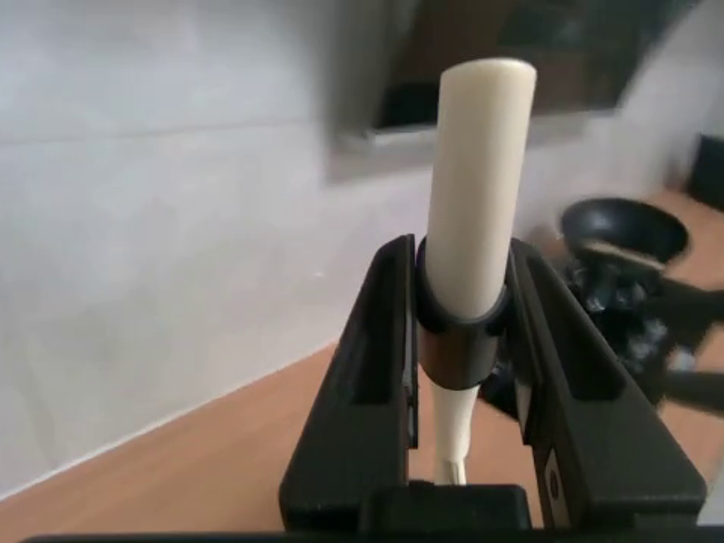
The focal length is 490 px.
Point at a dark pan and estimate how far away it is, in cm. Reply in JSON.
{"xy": [623, 228], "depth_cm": 107.3}
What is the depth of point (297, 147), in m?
0.695
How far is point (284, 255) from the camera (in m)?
0.759
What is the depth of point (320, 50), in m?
0.641
